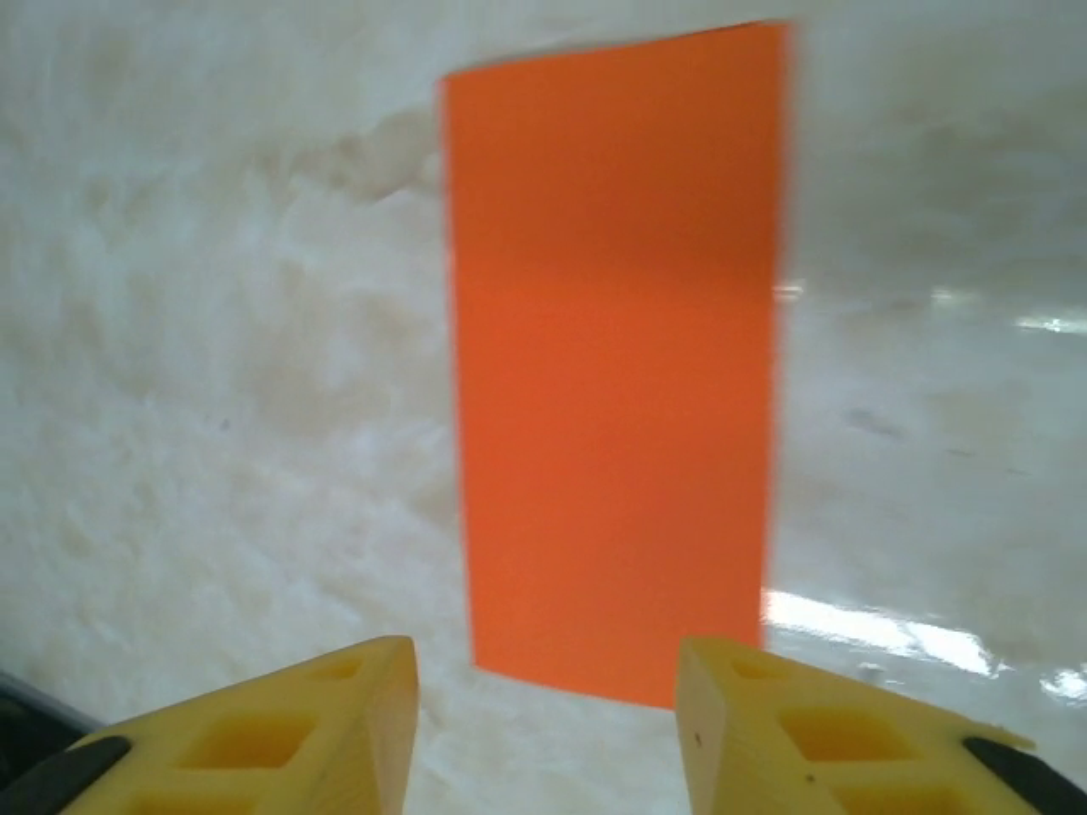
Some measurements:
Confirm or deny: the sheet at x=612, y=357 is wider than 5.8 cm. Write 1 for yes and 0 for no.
1
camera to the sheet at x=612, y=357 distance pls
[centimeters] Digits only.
19.4
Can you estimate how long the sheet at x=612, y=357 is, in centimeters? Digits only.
19.2
